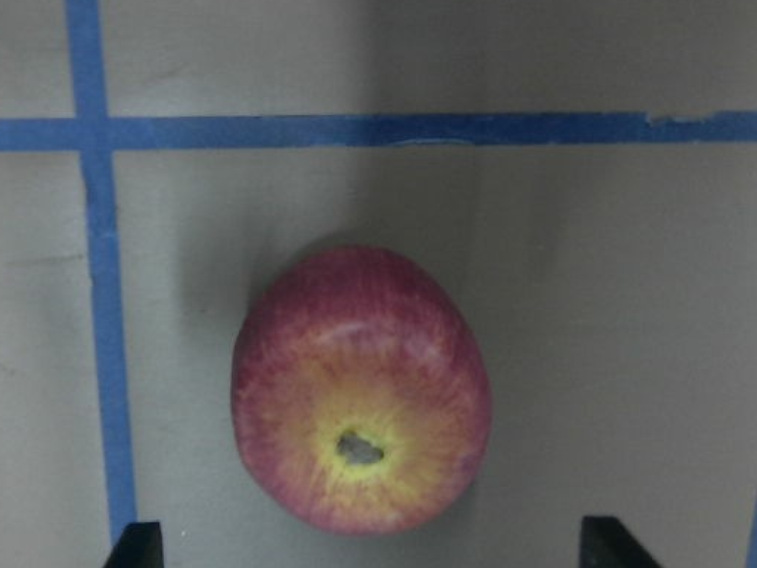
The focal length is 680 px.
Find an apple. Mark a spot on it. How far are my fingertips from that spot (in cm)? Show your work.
Where the fingertips would meet: pixel (366, 534), depth ≈ 16.0 cm
Apple: pixel (360, 388), depth ≈ 17.0 cm
Ahead = object depth − fingertip depth = 17.0 − 16.0 = 1.0 cm
Right of the fingertips ≈ -0.1 cm
Down from the fingertips ≈ -3.3 cm
Distance = √(ahead² + right² + down²) = √(1.0² + (-0.1)² + (-3.3)²) = 3.4 cm
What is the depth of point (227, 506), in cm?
24.1
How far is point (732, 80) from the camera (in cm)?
21.3
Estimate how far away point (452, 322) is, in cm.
18.0
